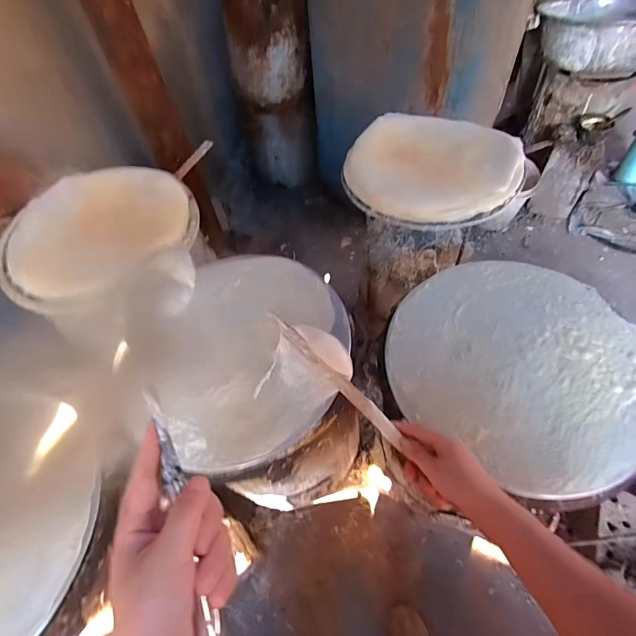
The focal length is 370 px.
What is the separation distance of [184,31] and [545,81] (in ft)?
5.709

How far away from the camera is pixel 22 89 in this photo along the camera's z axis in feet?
3.211

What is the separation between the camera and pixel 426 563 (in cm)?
113.7

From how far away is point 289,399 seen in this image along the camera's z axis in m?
0.518

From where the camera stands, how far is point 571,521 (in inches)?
33.77

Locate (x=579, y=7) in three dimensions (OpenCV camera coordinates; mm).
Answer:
(1244, -1479, 1755)

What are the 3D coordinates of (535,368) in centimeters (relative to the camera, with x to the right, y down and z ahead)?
(31.1, 7.3, 52.8)

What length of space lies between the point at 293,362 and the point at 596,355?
0.436 meters

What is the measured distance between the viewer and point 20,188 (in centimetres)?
87.9

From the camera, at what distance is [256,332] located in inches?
22.83

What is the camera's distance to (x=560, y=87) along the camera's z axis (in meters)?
1.731

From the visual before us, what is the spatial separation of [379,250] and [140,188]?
0.578 m

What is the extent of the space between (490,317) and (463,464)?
0.889ft

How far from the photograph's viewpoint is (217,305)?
24.27 inches

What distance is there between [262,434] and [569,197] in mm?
2061

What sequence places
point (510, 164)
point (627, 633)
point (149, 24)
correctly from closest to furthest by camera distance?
point (627, 633) < point (510, 164) < point (149, 24)

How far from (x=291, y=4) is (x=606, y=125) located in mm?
1501

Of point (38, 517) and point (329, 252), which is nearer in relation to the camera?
point (38, 517)

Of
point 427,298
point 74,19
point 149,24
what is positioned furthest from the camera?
point 149,24

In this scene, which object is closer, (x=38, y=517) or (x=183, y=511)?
(x=183, y=511)

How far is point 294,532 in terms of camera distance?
116.4 cm

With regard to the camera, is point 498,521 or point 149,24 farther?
point 149,24

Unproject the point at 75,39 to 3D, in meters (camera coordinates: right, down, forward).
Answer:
(-0.685, -0.785, 1.041)
